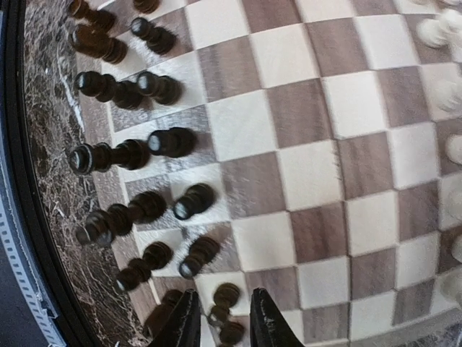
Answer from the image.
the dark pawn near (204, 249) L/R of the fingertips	Left.
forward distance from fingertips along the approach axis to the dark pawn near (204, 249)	32 mm.
